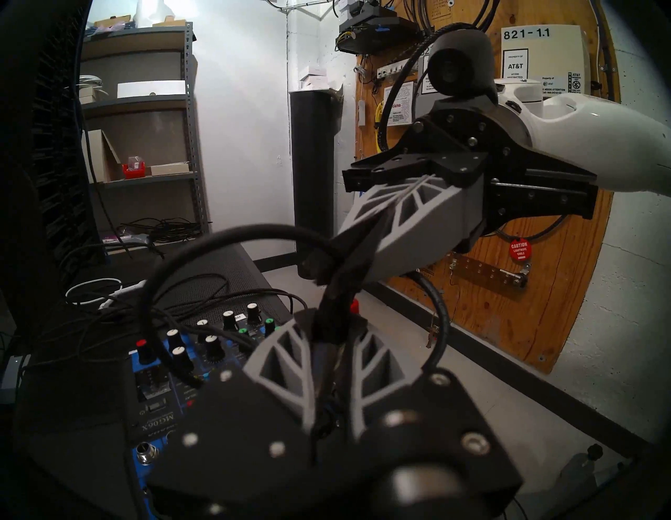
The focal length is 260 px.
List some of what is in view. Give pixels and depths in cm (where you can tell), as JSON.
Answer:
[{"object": "thin black aux cable", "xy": [174, 261]}, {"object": "mixer", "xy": [156, 385], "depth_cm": 16.8}]

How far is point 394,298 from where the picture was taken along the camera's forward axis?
146.4 cm

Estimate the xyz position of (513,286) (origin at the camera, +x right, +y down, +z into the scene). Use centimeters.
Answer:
(65.6, 10.2, 87.6)

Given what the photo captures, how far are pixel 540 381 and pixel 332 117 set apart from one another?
1750 millimetres

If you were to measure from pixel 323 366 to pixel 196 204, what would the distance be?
1.599 meters

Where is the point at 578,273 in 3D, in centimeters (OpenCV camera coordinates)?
(76.2, 4.7, 67.4)

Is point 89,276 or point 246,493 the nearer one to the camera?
point 246,493

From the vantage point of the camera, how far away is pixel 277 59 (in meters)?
1.506

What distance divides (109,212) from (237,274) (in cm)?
143.8

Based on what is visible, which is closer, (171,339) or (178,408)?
(178,408)

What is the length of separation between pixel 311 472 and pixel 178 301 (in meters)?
0.360

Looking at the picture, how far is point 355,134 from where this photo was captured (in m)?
1.424

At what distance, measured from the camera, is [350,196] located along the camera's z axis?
1640mm

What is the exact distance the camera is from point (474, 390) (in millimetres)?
945

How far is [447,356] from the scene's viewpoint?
112.3cm

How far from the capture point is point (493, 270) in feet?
3.023

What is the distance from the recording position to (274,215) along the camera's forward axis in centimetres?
184.3

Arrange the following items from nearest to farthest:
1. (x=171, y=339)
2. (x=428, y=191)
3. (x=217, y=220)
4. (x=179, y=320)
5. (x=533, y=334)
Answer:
1. (x=428, y=191)
2. (x=171, y=339)
3. (x=179, y=320)
4. (x=533, y=334)
5. (x=217, y=220)
